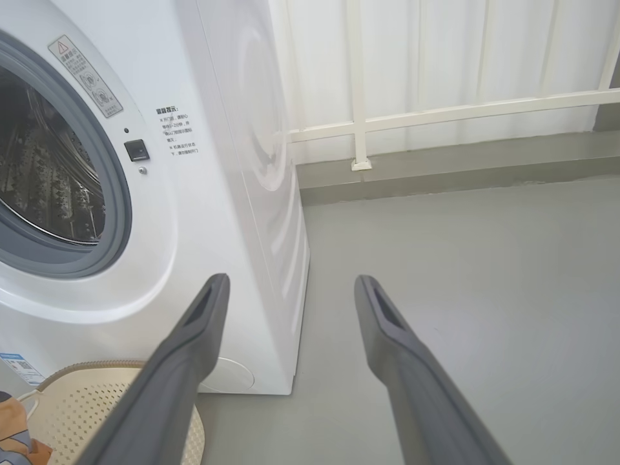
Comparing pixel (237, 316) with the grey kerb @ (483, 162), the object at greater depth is the grey kerb @ (483, 162).
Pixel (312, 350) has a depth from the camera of 63.3 cm.
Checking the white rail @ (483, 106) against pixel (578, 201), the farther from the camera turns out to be the white rail @ (483, 106).
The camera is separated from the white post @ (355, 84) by 110.7 cm.
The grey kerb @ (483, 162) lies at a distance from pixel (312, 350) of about 88.6 cm.
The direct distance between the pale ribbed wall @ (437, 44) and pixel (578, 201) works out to 62.8 cm.
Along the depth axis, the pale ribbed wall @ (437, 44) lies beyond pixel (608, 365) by 55.2 cm.
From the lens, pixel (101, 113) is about 32.1 cm away.
